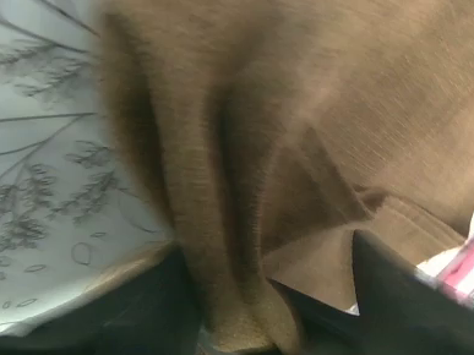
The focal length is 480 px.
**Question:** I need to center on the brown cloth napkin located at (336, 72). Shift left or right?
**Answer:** right

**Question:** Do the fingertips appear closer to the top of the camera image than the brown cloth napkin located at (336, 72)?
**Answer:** no

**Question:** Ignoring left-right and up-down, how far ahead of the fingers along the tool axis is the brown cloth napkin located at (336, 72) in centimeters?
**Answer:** 2

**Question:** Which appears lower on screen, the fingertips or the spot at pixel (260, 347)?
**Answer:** the spot at pixel (260, 347)

